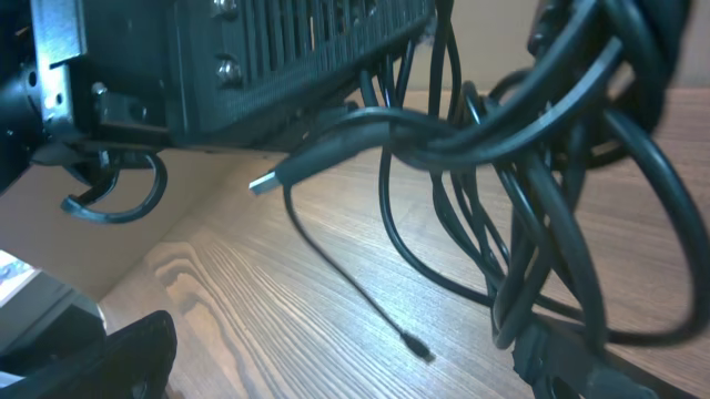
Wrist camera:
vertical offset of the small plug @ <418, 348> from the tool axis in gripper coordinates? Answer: down by 0.257 metres
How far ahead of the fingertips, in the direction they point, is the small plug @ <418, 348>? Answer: about 0.232 metres
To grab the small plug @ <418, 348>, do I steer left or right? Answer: right
